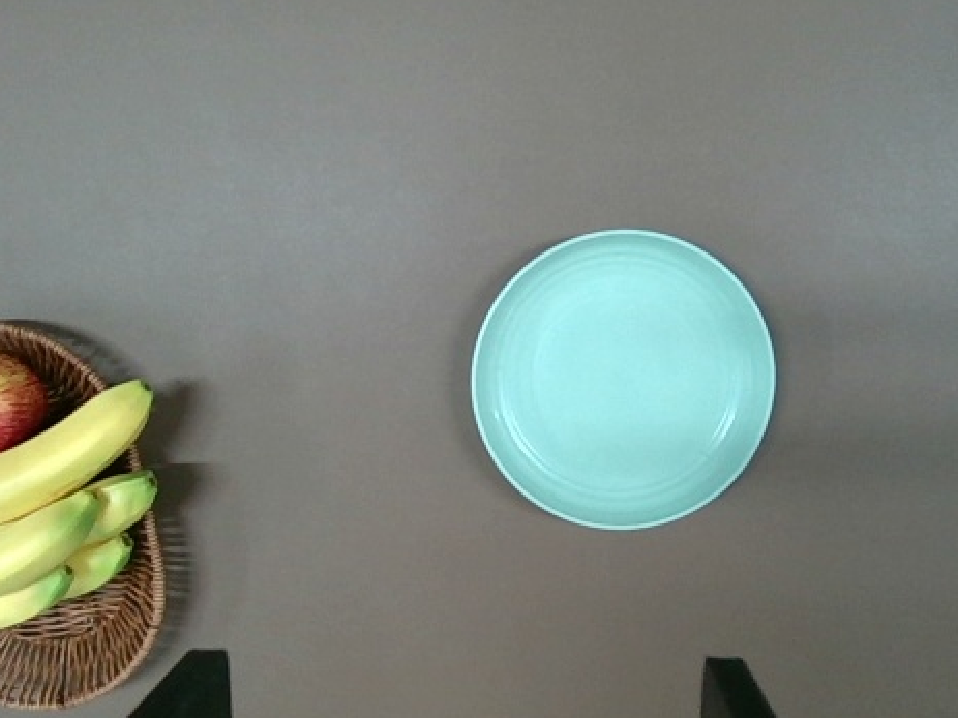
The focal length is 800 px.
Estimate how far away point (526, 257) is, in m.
0.539
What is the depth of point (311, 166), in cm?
53.1
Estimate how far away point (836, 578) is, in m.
0.571
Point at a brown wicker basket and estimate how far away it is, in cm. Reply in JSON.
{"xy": [81, 648], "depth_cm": 58.0}
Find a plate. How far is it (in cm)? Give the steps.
Pixel: (623, 375)
Edges: (472, 379), (774, 379)
Apparent span = 774 - 472 = 302 px
Real span: about 19.8 cm
Depth = focal length * real span / apparent span = 800 * 19.8 / 302 = 52.5 cm
